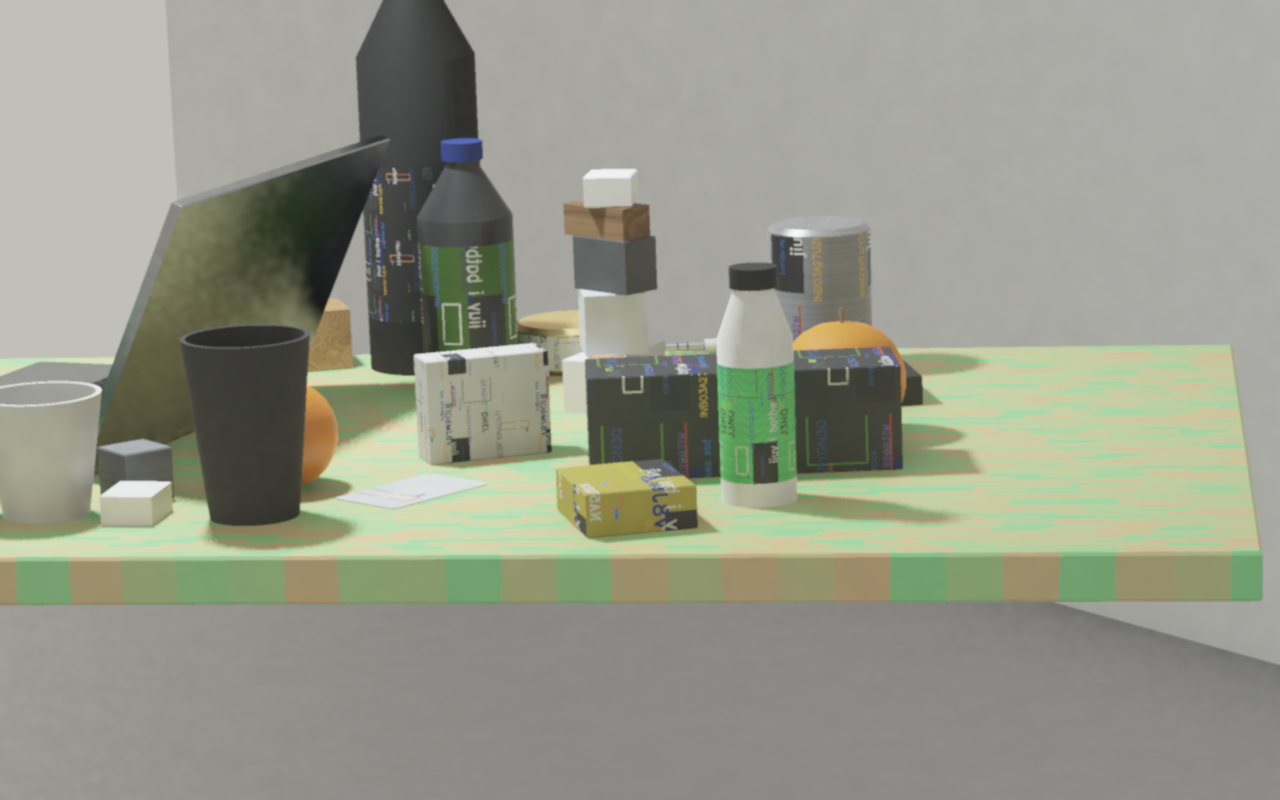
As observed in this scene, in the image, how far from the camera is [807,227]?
279.8 cm

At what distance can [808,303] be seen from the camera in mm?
2792

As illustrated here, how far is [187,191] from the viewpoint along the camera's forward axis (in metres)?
7.645

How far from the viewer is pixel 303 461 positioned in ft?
8.164

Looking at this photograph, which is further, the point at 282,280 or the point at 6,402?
the point at 282,280

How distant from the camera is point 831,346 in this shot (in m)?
2.577

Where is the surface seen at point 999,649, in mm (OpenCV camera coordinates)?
(499, 346, 5416)

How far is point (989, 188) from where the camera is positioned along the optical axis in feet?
18.522

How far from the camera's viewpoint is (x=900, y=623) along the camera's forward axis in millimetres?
5572

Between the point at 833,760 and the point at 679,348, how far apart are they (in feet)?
6.787

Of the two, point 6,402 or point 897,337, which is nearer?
point 6,402

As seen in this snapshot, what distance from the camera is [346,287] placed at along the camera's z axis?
7.193m

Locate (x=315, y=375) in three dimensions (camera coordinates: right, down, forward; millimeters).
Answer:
(-241, -18, 2894)

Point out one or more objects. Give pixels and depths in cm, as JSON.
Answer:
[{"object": "bottle", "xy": [466, 257], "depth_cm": 278.9}]

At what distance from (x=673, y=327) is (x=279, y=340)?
390.5cm

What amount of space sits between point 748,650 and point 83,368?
265.5 centimetres

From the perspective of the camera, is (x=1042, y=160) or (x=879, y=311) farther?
(x=879, y=311)

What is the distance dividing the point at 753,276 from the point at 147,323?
41.5 centimetres
